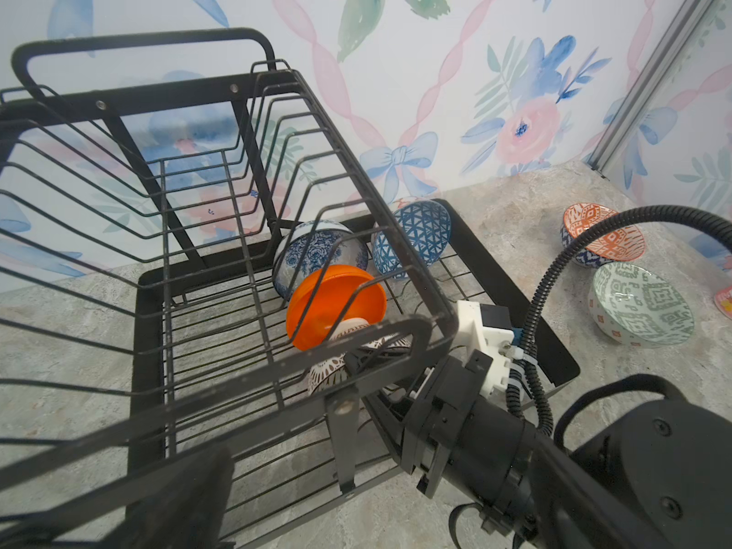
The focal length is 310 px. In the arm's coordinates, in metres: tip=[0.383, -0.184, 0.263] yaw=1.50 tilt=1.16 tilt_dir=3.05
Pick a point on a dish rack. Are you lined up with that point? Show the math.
Dish rack: pixel (162, 97)
Where the gripper would land if it went straight down: (365, 526)
Error right in the image ≈ -0.169 m
Error up in the image ≈ 0.239 m
Image right, in the arm's axes = (cos(yaw), sin(yaw)) = (cos(1.50), sin(1.50)) = (0.071, 0.997)
Image up, in the arm's axes = (-sin(yaw), cos(yaw)) = (-0.997, 0.071)
Move = error right · image right + error up · image up = -0.169 · (0.071, 0.997) + 0.239 · (-0.997, 0.071) = (-0.250, -0.152) m
New position = tip + move = (0.383, -0.184) + (-0.250, -0.152) = (0.133, -0.336) m
Distance to move = √((-0.250)² + (-0.152)²) = 0.293 m
Lined up (within 0.02 m)? 0.293 ≥ 0.02, so no
